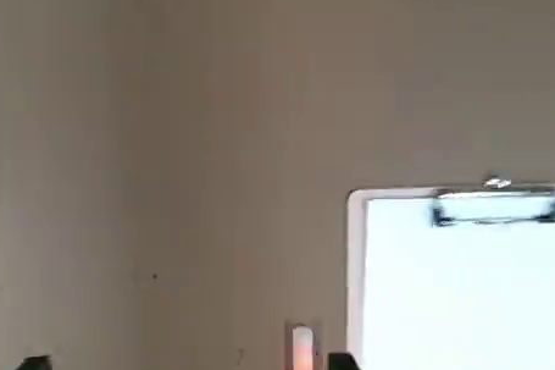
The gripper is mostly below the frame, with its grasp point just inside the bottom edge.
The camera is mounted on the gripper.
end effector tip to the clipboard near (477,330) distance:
32.2 centimeters.
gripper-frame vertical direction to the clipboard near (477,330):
Down.
